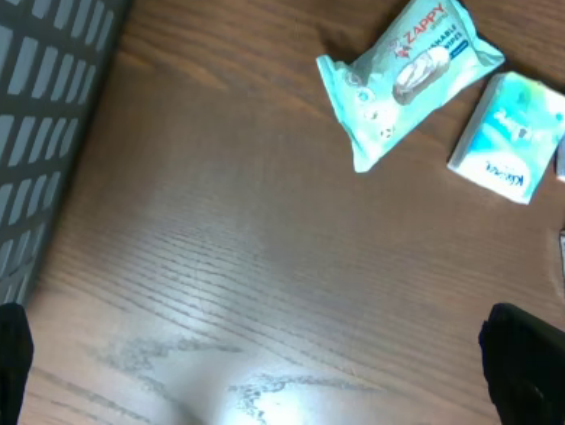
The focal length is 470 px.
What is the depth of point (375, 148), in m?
0.314
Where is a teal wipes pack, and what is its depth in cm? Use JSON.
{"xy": [429, 57], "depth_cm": 29.6}
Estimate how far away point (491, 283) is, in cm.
33.5
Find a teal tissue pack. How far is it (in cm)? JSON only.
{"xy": [523, 115], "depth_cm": 30.0}
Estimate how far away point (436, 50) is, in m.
0.295
